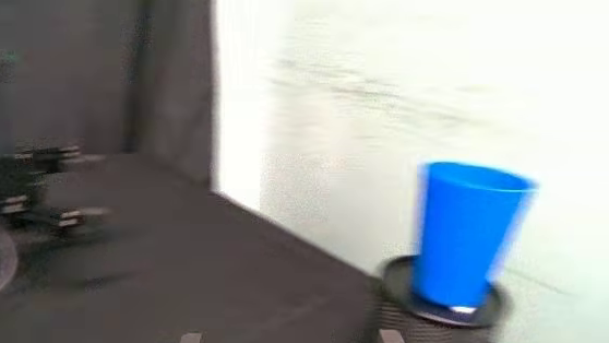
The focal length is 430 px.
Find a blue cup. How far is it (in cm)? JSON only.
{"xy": [474, 203], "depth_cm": 23.9}
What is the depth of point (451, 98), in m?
0.66
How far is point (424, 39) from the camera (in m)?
0.67
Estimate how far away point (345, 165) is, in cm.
84.8
